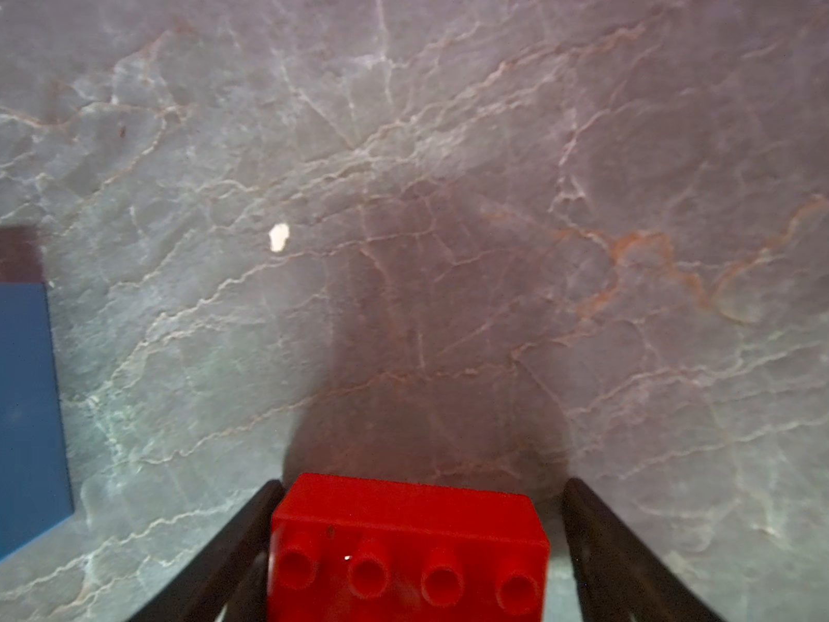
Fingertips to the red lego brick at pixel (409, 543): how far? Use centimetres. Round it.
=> 2 centimeters
